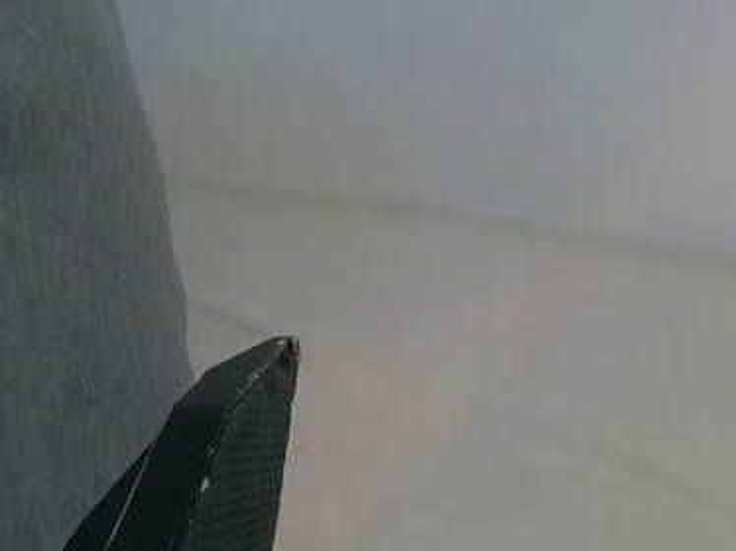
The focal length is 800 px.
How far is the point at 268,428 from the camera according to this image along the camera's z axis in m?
0.10

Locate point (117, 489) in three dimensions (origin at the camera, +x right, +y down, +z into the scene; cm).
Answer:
(-2.4, 2.0, 8.0)

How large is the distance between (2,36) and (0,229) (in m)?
0.04

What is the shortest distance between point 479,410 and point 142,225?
1.242 ft

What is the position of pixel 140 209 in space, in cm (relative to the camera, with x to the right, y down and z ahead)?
(-6.2, -1.8, 23.2)

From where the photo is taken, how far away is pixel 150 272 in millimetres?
230

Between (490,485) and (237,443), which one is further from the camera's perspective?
(490,485)

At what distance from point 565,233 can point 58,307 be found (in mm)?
676

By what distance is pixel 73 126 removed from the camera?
208mm

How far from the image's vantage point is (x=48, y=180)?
194 millimetres

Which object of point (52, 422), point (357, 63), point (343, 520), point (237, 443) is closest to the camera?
point (237, 443)

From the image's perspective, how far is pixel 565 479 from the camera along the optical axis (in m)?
0.50

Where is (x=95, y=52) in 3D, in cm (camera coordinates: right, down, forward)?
(-7.3, -6.1, 22.8)

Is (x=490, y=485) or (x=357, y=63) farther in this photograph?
(x=357, y=63)

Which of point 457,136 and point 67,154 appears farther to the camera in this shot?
point 457,136

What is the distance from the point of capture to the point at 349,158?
2.728ft

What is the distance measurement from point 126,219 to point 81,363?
0.05 meters

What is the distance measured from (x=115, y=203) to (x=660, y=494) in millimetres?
402

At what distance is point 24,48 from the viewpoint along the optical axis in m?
0.20

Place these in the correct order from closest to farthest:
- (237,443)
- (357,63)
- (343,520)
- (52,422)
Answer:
(237,443), (52,422), (343,520), (357,63)

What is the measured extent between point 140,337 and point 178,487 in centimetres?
14.6

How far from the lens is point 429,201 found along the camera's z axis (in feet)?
2.72

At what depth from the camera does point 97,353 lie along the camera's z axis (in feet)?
0.65
